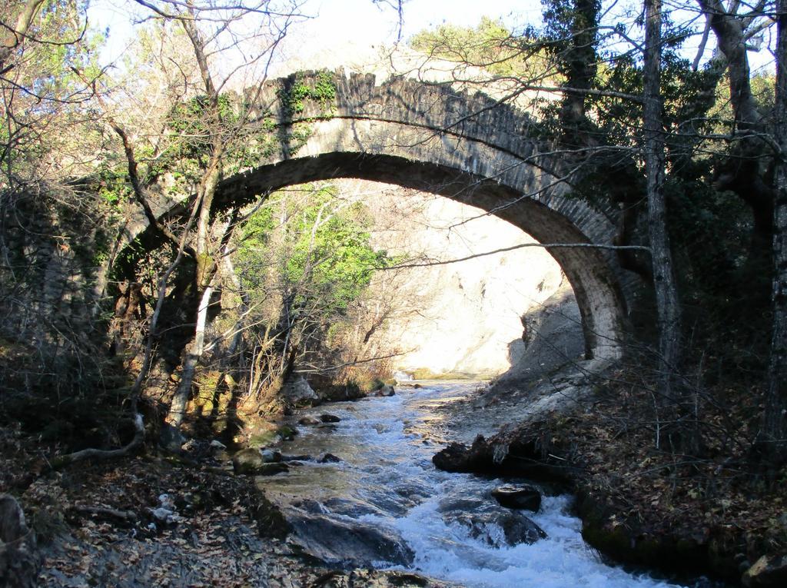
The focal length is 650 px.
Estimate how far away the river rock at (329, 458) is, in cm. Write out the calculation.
Edge pixels: (317, 460), (341, 460)
True size ~ 36.6 cm
Size in the image = 341 - 317 = 24 px
Depth = focal length * true size / size in the image = 650 * 36.6 / 24 = 991.2 cm
